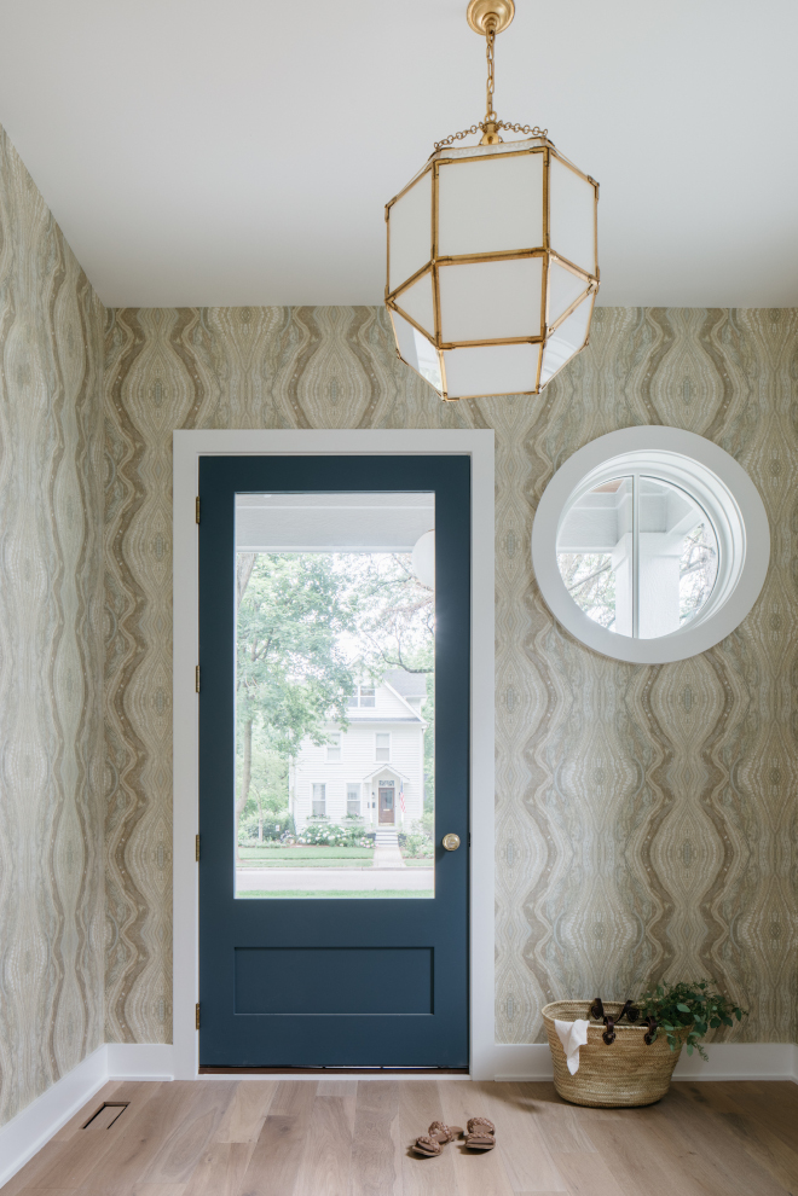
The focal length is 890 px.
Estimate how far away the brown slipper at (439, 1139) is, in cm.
249.0
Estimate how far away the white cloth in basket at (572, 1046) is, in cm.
267.6
